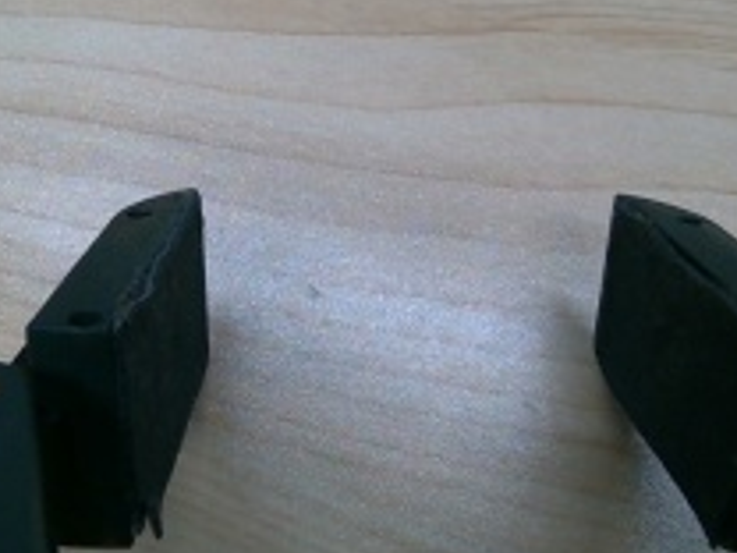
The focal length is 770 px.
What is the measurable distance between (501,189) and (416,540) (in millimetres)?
53

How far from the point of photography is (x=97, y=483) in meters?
0.068

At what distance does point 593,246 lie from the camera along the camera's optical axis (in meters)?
0.116

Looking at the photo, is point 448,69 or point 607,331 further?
point 448,69

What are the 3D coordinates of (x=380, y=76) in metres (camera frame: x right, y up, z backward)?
(0.002, 0.034, -0.129)

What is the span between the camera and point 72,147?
0.395 ft

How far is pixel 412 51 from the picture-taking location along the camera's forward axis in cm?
13.1

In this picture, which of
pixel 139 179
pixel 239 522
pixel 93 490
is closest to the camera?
pixel 93 490

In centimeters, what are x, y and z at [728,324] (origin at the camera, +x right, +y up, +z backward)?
(3.2, -0.4, -7.0)

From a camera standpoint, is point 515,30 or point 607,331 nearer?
point 607,331

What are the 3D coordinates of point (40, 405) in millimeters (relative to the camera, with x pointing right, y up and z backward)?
(-28, -11, -66)

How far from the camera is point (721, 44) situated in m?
0.134

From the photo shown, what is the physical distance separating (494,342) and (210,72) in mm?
65

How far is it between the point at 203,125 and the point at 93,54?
0.025 meters

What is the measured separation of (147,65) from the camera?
5.04 inches

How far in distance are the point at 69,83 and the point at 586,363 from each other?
0.306 ft

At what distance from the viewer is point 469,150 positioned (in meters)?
0.122

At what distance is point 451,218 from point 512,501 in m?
0.042

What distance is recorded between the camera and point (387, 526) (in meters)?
0.098

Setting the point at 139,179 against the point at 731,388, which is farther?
the point at 139,179

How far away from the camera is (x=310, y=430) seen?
0.102 m

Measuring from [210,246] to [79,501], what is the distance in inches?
2.02

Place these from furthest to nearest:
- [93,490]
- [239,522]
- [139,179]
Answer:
[139,179]
[239,522]
[93,490]
